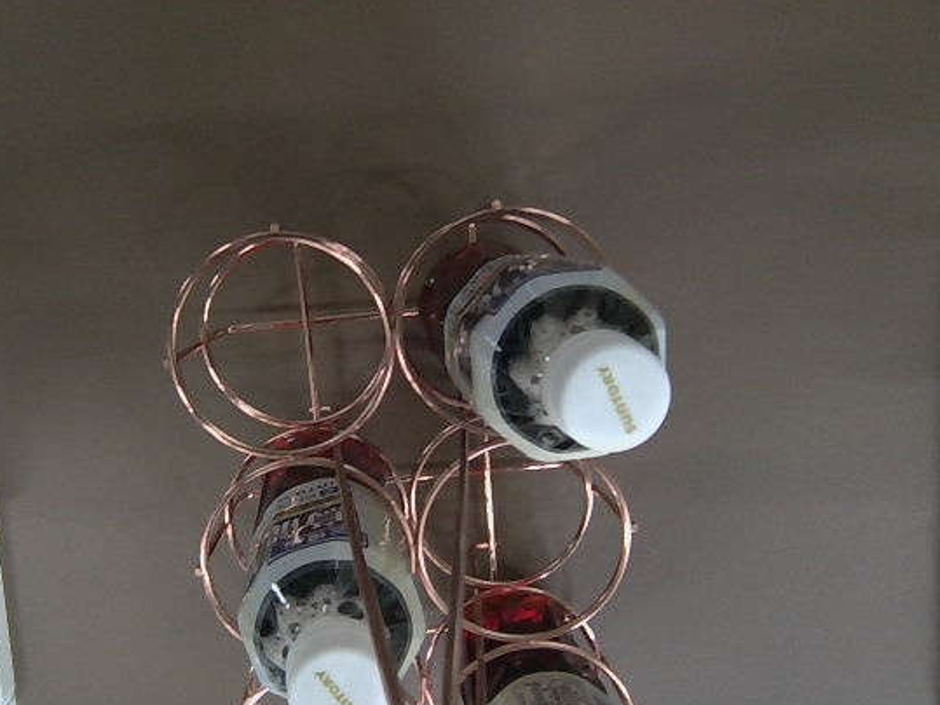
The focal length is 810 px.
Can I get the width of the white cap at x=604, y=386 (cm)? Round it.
4 cm.
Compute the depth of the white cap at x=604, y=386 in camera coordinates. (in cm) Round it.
24 cm.
